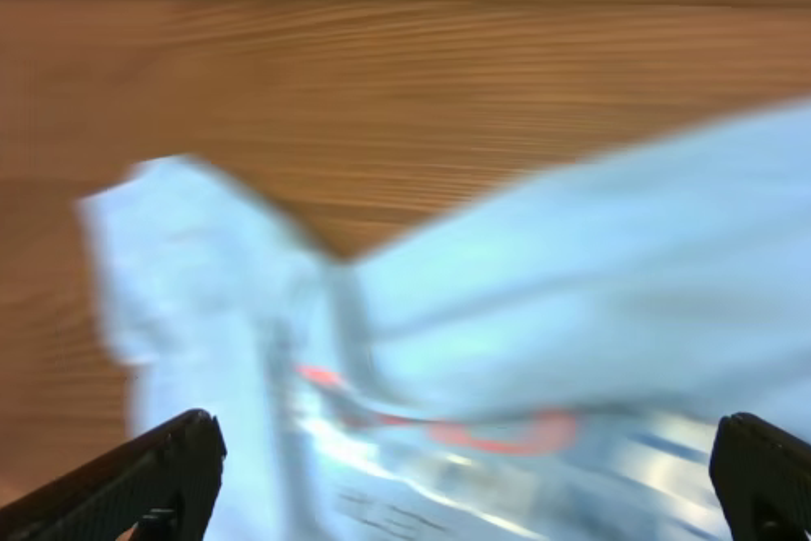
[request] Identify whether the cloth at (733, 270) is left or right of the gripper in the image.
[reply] right
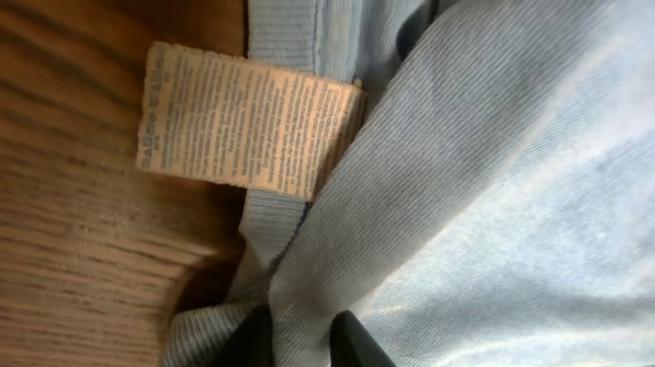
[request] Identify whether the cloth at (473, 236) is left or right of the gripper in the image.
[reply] right
